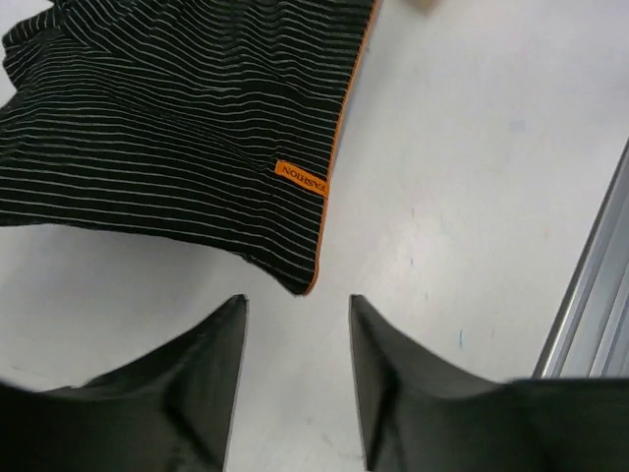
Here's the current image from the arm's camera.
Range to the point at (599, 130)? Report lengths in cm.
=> 46.3 cm.
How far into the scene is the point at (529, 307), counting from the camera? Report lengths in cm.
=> 38.7 cm.
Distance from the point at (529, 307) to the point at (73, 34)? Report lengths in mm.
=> 465 mm.
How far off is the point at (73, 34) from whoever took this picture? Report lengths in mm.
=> 280 mm.
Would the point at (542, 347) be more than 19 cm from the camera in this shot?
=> Yes.
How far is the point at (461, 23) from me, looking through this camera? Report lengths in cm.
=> 46.0 cm.
